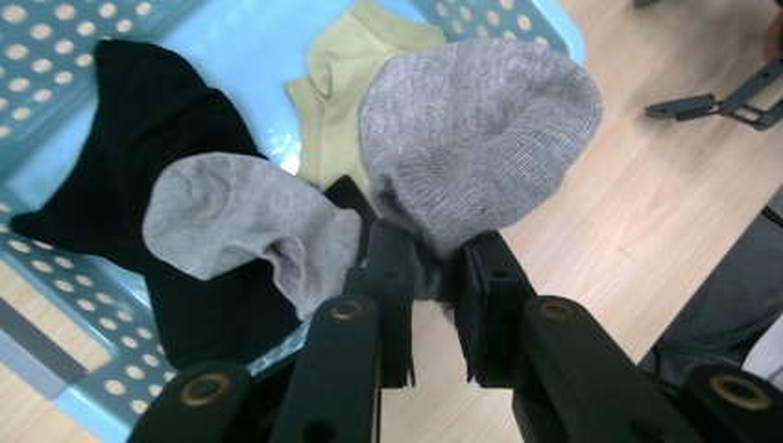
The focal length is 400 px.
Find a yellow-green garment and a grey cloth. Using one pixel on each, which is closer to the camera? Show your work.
Yellow-green garment: at (370, 34), depth ≈ 26.8 cm
Grey cloth: at (235, 213), depth ≈ 23.9 cm
Comparison: 23.9 < 26.8
Answer: grey cloth
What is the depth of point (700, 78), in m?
0.31
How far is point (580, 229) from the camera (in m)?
0.30
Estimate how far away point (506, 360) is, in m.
0.08
